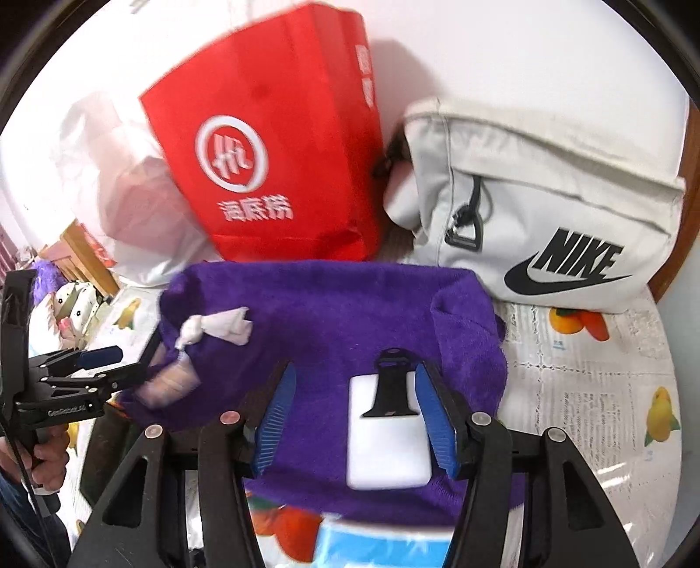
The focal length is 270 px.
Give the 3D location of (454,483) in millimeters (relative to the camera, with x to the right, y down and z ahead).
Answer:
(61, 115, 129)

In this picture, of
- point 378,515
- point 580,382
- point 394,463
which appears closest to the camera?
point 378,515

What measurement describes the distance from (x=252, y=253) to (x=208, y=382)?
0.165m

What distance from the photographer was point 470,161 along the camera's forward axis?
177 millimetres

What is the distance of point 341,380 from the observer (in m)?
0.218

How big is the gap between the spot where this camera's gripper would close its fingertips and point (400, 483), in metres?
0.079

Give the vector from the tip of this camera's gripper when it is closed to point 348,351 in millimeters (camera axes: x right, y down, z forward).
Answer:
(-8, 11, 106)

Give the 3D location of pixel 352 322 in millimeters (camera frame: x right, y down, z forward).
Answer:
(-3, 24, 252)

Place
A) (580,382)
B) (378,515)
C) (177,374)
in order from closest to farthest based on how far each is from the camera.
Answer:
1. (378,515)
2. (580,382)
3. (177,374)

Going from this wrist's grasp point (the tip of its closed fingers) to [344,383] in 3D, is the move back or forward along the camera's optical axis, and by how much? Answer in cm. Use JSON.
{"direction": "forward", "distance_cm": 8.7}

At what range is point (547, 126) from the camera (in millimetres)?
141

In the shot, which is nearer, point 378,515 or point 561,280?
point 378,515

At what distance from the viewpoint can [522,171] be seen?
0.160m

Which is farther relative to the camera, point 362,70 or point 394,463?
point 362,70

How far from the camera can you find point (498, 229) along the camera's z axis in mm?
191

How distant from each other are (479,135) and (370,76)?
133 mm

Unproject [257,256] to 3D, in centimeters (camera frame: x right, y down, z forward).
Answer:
(-12.1, -5.1, 31.6)

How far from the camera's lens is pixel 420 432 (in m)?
0.151

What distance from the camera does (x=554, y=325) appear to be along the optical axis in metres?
0.216

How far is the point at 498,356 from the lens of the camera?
0.175 m

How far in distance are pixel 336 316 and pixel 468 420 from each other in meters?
0.197

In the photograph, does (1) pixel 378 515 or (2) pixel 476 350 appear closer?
(1) pixel 378 515

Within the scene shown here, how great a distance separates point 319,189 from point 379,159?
0.288 feet

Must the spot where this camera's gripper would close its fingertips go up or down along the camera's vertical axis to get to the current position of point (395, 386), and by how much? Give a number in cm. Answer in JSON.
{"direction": "down", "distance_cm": 2.4}

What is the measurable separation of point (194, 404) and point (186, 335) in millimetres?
80

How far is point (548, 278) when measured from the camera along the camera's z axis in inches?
7.58

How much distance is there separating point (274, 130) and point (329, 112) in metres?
0.050
